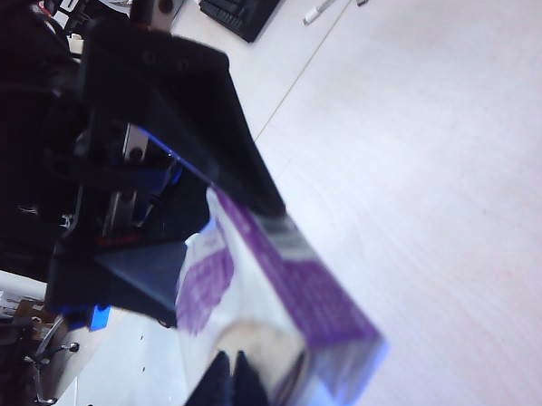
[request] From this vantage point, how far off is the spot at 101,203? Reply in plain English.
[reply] In this image, the depth of the spot at 101,203 is roughly 18.0 centimetres.
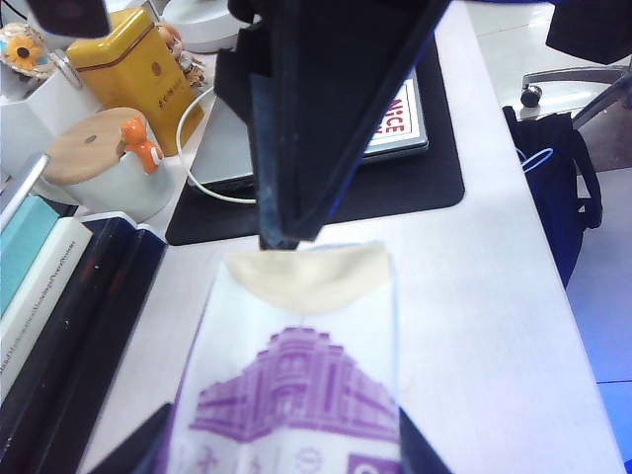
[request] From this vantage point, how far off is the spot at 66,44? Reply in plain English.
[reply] In this image, the depth of the spot at 66,44 is roughly 49.3 centimetres.
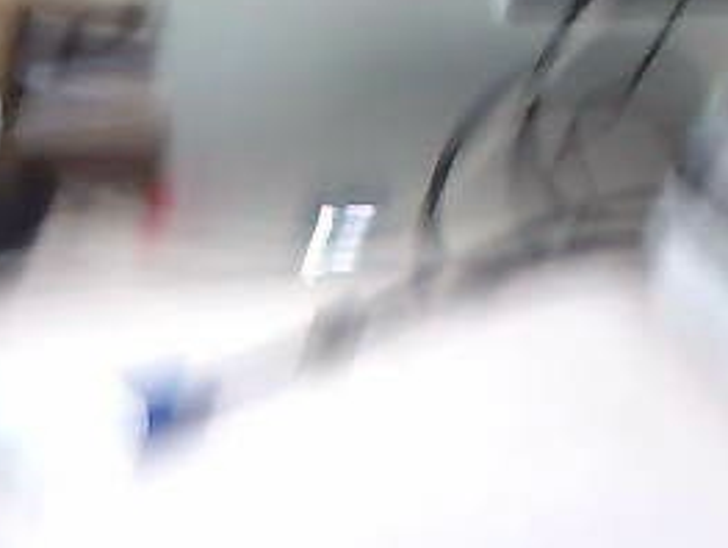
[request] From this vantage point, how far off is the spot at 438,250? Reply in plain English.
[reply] In this image, the depth of the spot at 438,250 is roughly 64.6 centimetres.
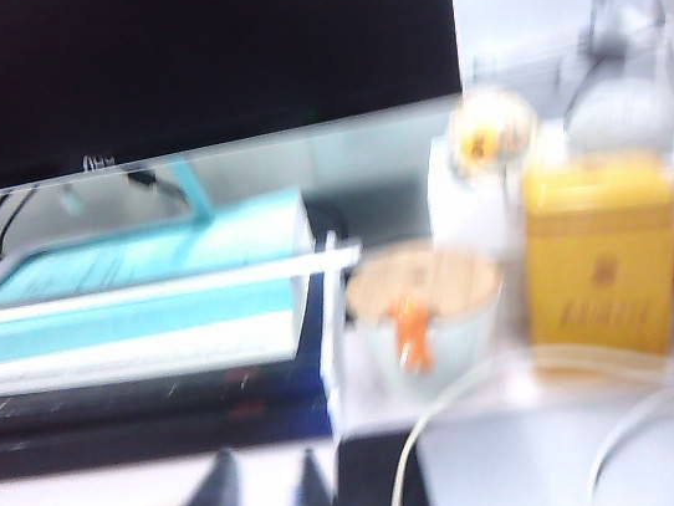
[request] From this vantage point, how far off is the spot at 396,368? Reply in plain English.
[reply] In this image, the depth of the spot at 396,368 is roughly 37.1 centimetres.
